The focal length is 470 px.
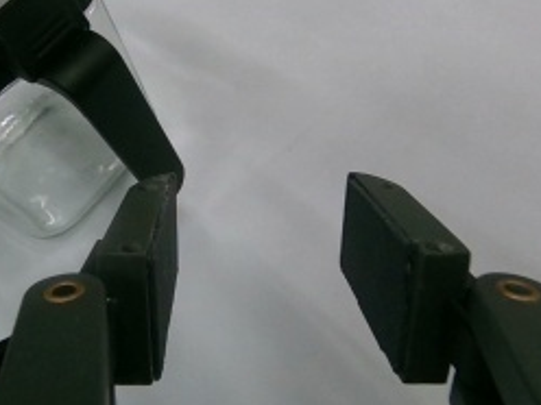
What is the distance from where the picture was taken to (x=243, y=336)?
14.6 cm

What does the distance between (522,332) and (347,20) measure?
0.594 feet

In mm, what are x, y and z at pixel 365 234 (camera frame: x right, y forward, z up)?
(18, 94, -6)

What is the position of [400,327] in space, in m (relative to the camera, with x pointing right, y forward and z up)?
(0.021, 0.081, -0.021)

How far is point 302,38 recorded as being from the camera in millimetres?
214

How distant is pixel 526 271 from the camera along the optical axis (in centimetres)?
14.6

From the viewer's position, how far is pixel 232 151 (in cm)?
18.5

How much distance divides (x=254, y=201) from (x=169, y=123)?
0.186 ft

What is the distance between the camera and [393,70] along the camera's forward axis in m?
0.196

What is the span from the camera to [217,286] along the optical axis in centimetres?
15.6

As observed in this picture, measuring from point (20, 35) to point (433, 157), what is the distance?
0.135 metres

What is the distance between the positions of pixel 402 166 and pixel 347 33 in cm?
7.5

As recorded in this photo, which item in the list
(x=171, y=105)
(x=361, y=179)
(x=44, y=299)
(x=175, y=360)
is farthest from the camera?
(x=171, y=105)

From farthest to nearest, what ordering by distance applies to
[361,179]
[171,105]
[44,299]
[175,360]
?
1. [171,105]
2. [175,360]
3. [361,179]
4. [44,299]

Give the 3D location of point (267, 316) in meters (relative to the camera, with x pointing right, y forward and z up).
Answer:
(-0.001, 0.149, -0.036)

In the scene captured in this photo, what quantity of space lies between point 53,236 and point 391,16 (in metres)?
0.172

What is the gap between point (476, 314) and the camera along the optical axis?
0.072 metres

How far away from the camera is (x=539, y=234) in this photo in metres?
0.151

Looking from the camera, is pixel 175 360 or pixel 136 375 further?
pixel 175 360

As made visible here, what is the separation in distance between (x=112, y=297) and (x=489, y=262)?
11.8 centimetres

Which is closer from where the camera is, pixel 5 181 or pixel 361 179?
pixel 361 179

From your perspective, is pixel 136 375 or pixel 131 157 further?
pixel 131 157

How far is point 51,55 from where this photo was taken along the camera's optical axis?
0.113 metres
